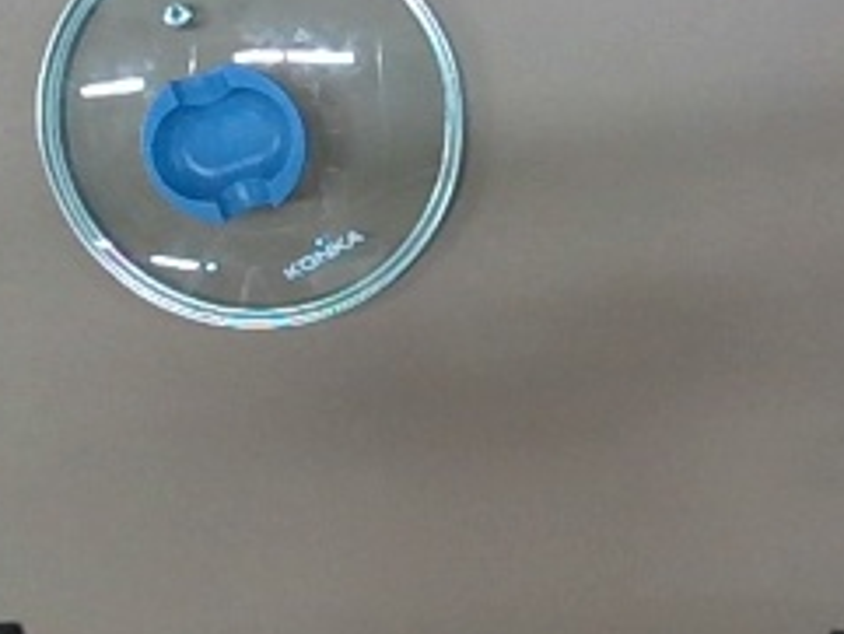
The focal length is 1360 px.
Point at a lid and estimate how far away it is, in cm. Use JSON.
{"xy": [250, 120], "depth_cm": 51.9}
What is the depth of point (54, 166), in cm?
55.2
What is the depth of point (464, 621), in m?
0.59
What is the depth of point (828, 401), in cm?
57.3
